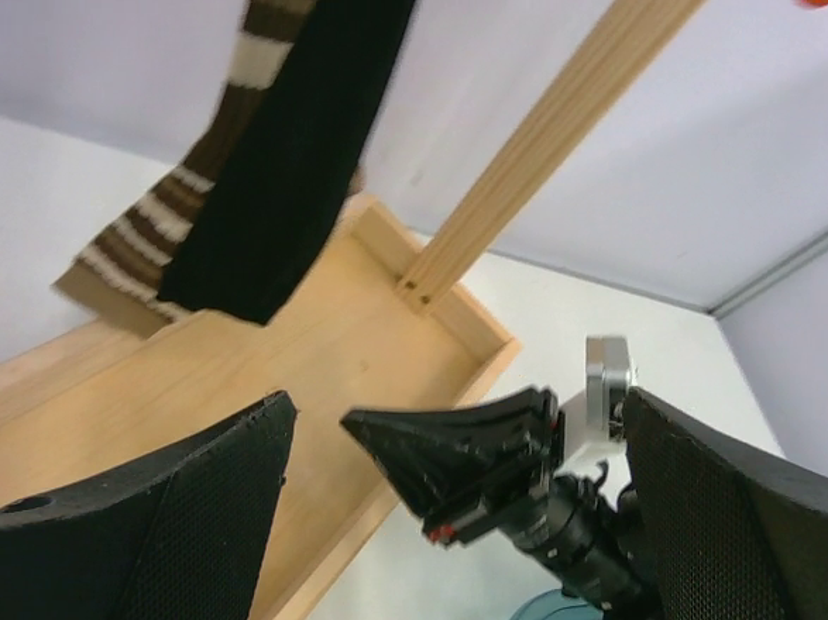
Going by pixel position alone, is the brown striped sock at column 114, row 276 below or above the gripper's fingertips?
above
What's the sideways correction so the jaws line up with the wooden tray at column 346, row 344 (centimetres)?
11 centimetres to the left
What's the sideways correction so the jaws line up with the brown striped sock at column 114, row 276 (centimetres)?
21 centimetres to the left
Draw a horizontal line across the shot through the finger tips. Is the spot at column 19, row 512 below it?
yes
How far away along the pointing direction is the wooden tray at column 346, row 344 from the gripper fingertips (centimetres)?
25 centimetres
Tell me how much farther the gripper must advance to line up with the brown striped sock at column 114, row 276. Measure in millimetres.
159 millimetres
